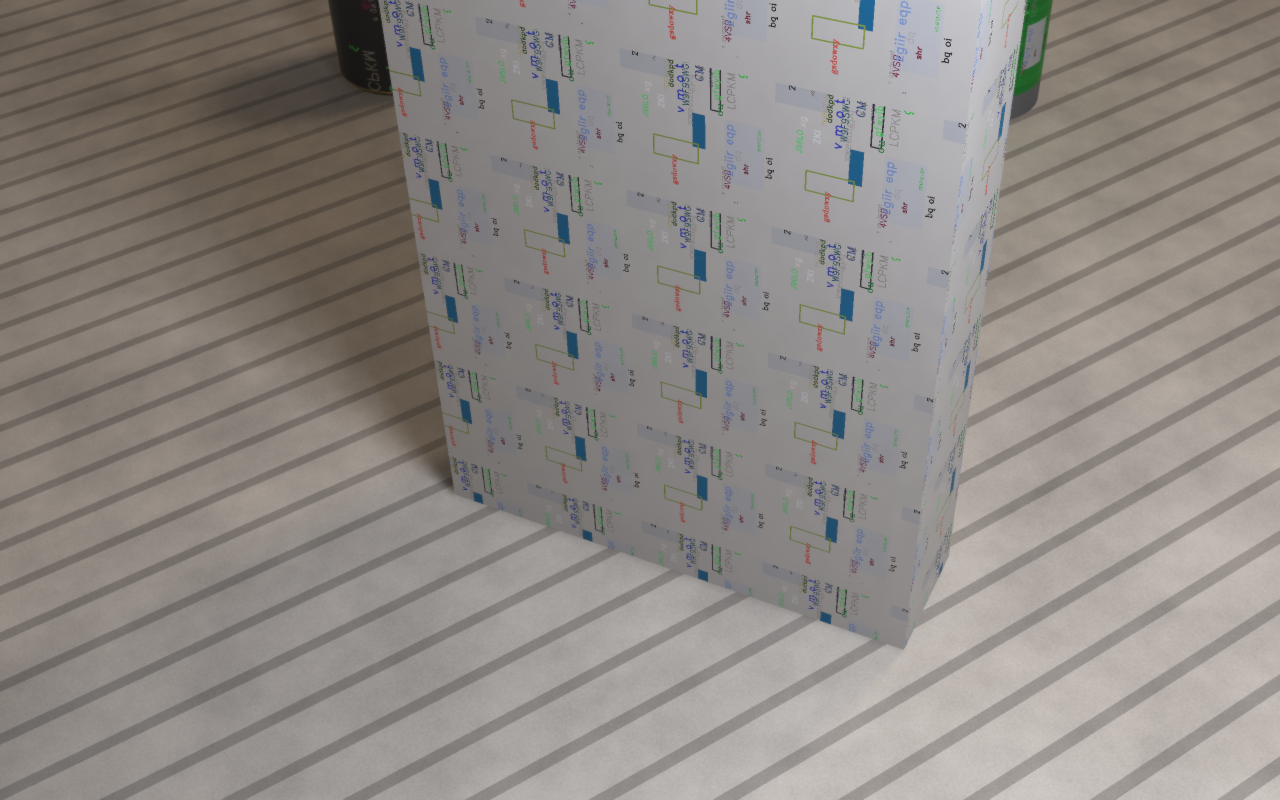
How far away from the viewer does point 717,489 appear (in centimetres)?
59.7

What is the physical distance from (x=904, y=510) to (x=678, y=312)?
0.106 m

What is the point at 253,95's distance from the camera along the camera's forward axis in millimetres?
931

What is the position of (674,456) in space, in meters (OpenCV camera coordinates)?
(0.013, 0.021, 0.596)

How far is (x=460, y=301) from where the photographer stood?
598mm

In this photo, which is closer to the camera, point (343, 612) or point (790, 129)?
point (790, 129)

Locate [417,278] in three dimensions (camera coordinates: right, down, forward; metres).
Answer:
(-0.111, -0.061, 0.792)

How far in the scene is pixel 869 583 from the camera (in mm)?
590

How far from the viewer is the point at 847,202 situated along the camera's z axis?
0.487 metres

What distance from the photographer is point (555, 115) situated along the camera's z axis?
0.520 metres

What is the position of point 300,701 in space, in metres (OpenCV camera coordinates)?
(-0.127, 0.113, 0.596)

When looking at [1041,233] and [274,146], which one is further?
[274,146]

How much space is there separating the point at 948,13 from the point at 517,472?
0.937 feet

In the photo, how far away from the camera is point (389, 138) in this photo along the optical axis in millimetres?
891

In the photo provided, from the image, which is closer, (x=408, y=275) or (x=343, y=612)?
(x=343, y=612)

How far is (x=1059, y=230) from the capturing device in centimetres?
80.5

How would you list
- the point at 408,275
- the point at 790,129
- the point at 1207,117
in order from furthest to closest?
the point at 1207,117 → the point at 408,275 → the point at 790,129

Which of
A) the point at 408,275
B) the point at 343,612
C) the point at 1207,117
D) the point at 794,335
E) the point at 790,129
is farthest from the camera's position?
the point at 1207,117

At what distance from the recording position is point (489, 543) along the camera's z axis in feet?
2.147

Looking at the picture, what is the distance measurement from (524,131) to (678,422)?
0.404 ft

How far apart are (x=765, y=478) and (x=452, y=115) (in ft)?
0.562

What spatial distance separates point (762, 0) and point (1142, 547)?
0.996ft

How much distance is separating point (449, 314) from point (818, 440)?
0.151 metres
